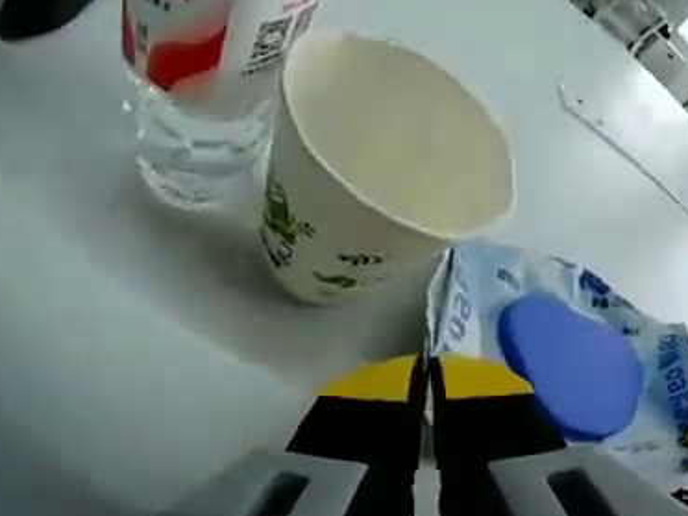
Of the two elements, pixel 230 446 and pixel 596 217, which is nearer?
pixel 230 446

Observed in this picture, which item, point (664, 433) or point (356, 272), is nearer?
point (356, 272)

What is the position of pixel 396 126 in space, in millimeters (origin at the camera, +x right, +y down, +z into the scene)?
(16, -41, 117)

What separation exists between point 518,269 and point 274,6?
16.7 cm

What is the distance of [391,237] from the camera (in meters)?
0.09

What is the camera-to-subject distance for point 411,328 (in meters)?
0.16

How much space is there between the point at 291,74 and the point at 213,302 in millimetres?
85

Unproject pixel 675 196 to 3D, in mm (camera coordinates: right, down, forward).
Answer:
(410, -59, 354)

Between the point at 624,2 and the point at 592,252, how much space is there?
321.5 cm

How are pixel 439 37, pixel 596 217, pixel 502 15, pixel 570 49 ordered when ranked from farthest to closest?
pixel 570 49 → pixel 502 15 → pixel 439 37 → pixel 596 217

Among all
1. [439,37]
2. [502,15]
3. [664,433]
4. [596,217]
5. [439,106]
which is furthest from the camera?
[502,15]

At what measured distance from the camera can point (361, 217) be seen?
0.09 m

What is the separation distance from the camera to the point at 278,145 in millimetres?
98

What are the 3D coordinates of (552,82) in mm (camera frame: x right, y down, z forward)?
(218, -183, 340)

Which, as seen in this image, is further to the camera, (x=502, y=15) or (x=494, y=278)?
(x=502, y=15)

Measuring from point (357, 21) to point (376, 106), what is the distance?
186 mm

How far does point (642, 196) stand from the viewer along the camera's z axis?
1.015 feet

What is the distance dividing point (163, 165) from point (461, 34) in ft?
0.99

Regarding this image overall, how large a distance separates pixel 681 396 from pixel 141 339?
0.28 meters

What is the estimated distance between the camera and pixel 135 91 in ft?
0.33

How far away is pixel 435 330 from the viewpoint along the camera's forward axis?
14.4 centimetres

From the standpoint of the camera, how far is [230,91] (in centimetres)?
9.2

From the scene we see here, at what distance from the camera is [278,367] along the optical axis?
137 millimetres
